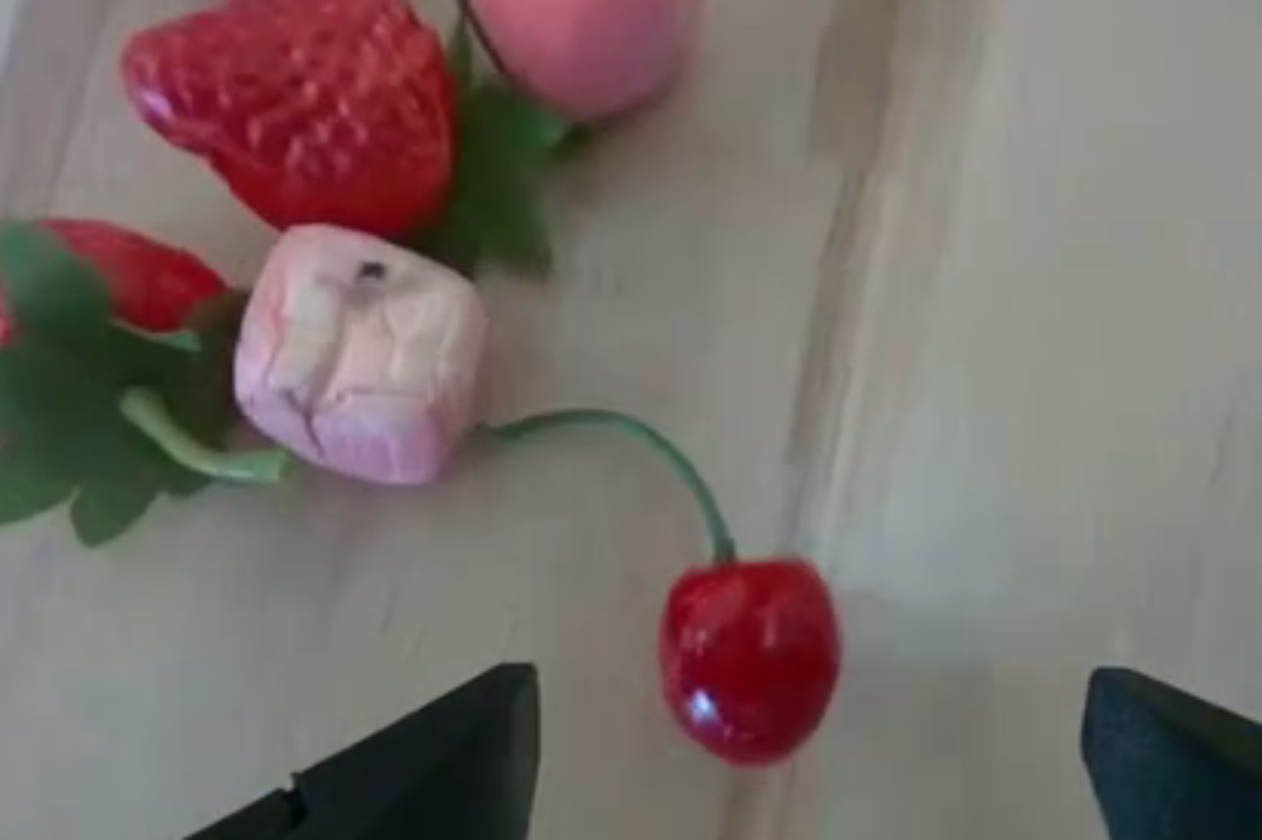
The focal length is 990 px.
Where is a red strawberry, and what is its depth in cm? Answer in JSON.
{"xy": [294, 84], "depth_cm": 10.7}
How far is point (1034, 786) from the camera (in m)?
0.137
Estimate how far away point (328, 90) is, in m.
0.108
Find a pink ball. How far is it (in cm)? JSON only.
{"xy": [585, 35], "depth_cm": 11.6}
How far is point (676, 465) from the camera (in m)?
0.135
